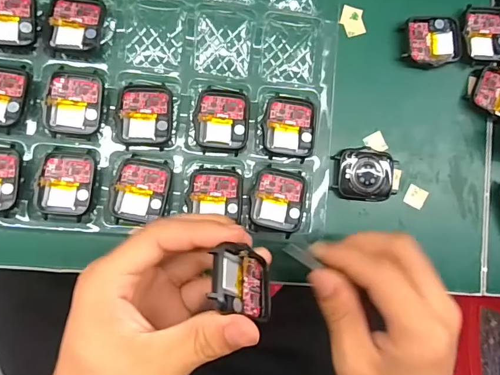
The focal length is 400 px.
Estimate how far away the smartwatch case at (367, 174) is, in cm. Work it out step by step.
Endpoints: (333, 174), (394, 174)
Real size ≈ 4.6 cm
Apparent size = 394 − 333 = 61 px
Distance from the camera = focal length × real size / apparent size = 400 × 4.6 / 61 = 30.2 cm
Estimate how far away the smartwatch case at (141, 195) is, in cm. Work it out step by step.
Endpoints: (139, 159), (139, 224)
Real size ≈ 4.5 cm
Apparent size = 224 − 159 = 65 px
Distance from the camera = focal length × real size / apparent size = 400 × 4.5 / 65 = 27.7 cm
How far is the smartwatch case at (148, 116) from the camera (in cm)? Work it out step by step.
Endpoints: (144, 85), (144, 146)
Real size ≈ 4.3 cm
Apparent size = 146 − 85 = 61 px
Distance from the camera = focal length × real size / apparent size = 400 × 4.3 / 61 = 28.2 cm
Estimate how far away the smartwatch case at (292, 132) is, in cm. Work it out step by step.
Endpoints: (288, 96), (288, 158)
Real size ≈ 4.5 cm
Apparent size = 158 − 96 = 62 px
Distance from the camera = focal length × real size / apparent size = 400 × 4.5 / 62 = 29.0 cm
